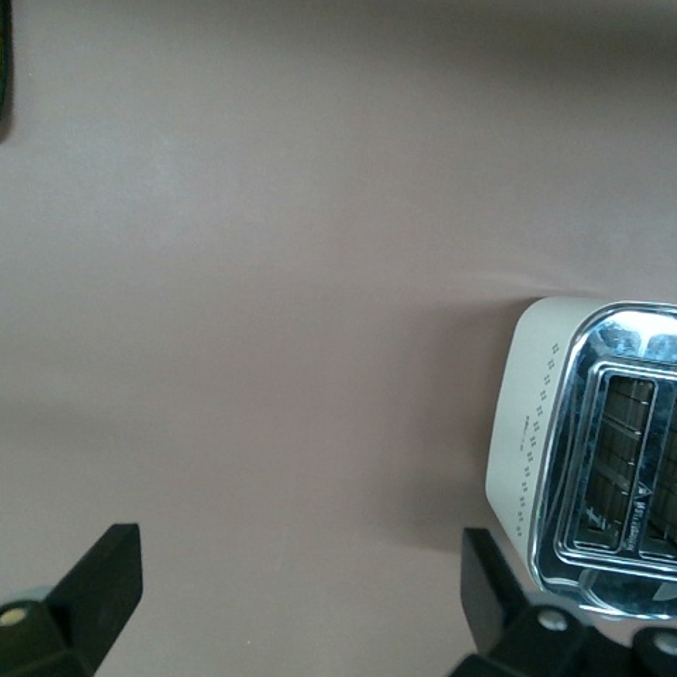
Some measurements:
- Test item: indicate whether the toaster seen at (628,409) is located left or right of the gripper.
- right
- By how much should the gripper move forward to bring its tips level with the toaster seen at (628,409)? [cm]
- 26.5 centimeters
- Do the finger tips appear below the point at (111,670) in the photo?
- no
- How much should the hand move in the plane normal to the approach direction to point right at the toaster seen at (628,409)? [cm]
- 24.2 centimeters to the right, 2.6 centimeters down
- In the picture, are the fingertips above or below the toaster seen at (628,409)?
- below
